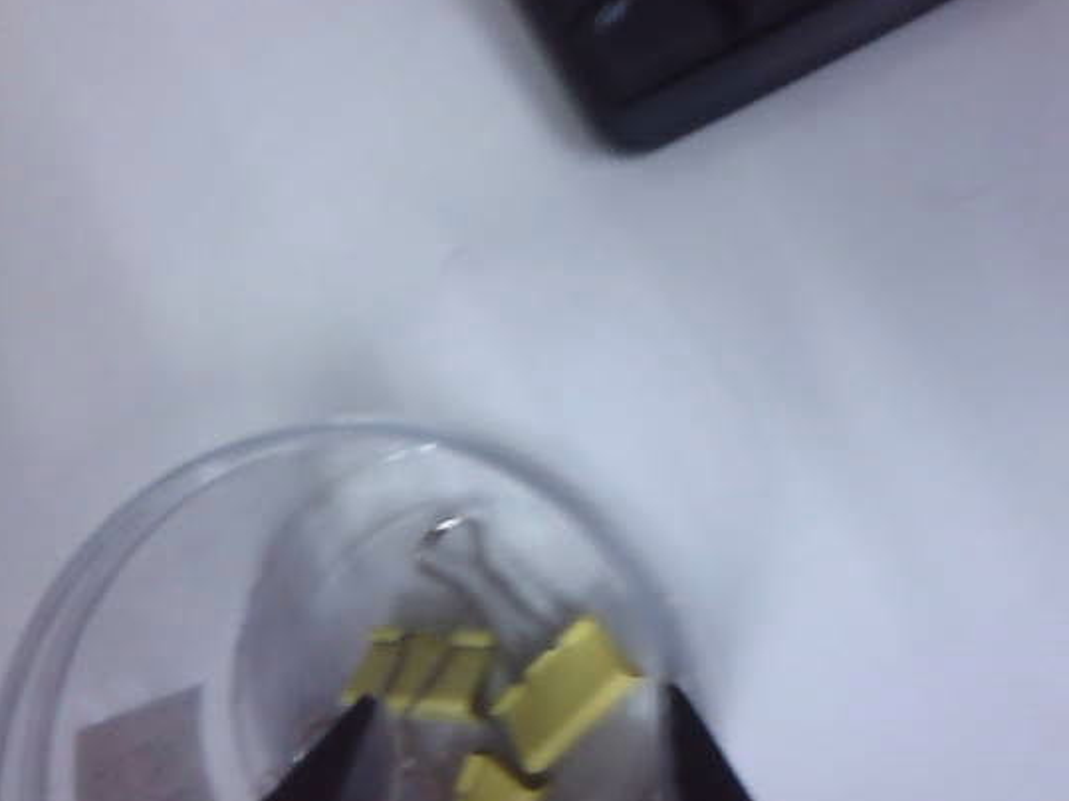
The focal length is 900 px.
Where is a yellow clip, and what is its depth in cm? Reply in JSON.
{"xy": [576, 683], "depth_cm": 15.8}
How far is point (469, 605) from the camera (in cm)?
18.2
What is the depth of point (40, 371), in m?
0.199
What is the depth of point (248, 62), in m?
0.204
